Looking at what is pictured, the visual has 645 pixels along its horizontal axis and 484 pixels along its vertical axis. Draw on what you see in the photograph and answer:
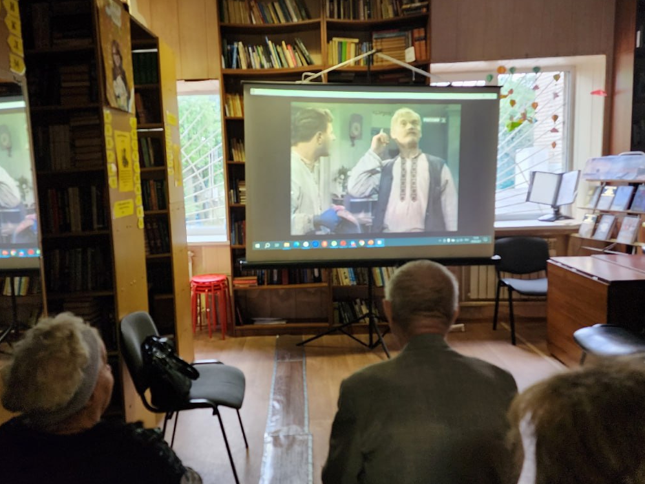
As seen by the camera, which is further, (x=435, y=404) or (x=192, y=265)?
(x=192, y=265)

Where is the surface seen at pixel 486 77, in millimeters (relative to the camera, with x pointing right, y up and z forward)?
(1537, 1551, 4414)

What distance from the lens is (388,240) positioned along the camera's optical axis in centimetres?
299

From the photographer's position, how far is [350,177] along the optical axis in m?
2.98

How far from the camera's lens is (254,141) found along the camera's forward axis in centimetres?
281

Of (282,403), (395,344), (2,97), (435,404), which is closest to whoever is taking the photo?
(435,404)

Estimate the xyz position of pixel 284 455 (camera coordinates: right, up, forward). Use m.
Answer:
(-0.21, -1.12, 2.40)

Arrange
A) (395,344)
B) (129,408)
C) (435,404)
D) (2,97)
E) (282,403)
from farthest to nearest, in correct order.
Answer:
(395,344) > (282,403) > (129,408) > (2,97) > (435,404)

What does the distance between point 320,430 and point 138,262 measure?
1.44 m

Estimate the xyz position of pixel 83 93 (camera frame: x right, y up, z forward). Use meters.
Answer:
(-1.21, 0.75, 2.25)

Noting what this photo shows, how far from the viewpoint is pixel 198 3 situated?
4052 millimetres

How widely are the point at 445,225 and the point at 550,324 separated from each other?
1365mm

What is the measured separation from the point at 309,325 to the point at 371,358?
0.79 m

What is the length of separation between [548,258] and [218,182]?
3.11m

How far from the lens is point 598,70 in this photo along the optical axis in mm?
4293

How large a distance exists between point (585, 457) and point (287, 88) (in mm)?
2632

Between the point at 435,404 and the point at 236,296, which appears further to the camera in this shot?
the point at 236,296

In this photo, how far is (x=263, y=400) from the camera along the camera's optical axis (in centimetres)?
300

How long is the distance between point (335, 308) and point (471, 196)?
1.70 metres

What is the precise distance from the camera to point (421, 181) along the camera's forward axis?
2973 millimetres

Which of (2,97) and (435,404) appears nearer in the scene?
(435,404)

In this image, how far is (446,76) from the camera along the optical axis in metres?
4.47

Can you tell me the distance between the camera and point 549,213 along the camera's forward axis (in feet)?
15.4
